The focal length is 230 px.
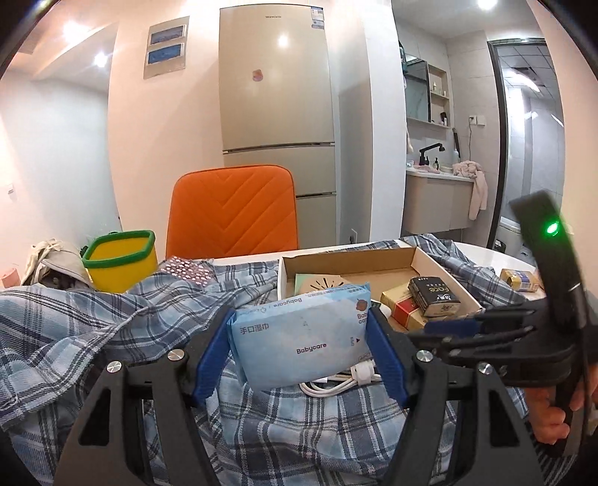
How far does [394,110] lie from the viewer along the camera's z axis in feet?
3.449

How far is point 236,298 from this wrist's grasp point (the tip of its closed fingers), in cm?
21.3

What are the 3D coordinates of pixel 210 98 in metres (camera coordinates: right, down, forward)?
(-0.569, -0.982, 1.179)

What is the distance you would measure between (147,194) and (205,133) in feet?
1.931

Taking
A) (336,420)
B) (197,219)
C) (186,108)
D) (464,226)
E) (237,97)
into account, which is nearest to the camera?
(336,420)

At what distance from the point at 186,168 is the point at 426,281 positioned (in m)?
1.513

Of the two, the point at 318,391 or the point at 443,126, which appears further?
the point at 443,126

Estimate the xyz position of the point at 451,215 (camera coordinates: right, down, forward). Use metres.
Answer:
(1.144, -0.250, 1.417)

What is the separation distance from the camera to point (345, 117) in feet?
4.450

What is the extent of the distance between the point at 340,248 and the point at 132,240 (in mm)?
423

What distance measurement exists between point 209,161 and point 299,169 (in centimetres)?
70.6

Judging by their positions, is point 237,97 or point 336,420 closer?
point 336,420

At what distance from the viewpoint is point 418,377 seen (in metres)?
0.064

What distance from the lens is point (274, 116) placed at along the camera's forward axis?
89.6 centimetres

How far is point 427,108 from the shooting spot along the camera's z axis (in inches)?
57.19

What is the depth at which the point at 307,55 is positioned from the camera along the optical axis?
0.796 metres

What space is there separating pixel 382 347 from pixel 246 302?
0.260m

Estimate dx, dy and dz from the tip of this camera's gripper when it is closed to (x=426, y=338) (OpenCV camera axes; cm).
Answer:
(10.1, 3.4, 1.8)

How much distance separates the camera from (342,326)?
10.9 centimetres

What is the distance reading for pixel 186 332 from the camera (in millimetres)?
218

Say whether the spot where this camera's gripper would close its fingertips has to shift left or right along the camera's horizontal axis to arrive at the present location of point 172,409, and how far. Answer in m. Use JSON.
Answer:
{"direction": "left", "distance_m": 0.035}

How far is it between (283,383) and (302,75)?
1.139m

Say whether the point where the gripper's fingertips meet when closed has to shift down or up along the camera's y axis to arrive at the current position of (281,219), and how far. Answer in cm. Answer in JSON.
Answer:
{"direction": "up", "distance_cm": 10.0}

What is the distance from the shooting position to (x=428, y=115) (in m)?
1.478

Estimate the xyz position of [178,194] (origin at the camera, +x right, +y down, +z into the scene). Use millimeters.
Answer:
(-318, -147, 540)

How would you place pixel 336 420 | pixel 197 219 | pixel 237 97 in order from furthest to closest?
pixel 237 97
pixel 197 219
pixel 336 420

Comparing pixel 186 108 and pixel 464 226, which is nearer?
pixel 186 108
